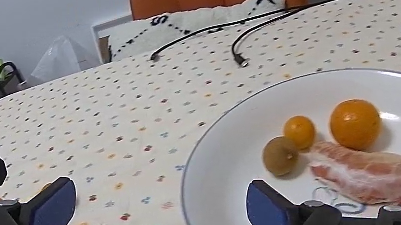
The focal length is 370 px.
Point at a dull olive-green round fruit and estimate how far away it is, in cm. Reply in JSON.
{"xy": [281, 156], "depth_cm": 24.1}
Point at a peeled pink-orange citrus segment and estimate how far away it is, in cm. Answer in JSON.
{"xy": [371, 175], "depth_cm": 19.3}
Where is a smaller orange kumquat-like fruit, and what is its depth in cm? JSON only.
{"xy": [300, 128], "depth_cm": 25.5}
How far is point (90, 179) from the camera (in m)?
0.334
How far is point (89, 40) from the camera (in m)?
1.884
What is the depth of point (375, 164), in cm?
19.8
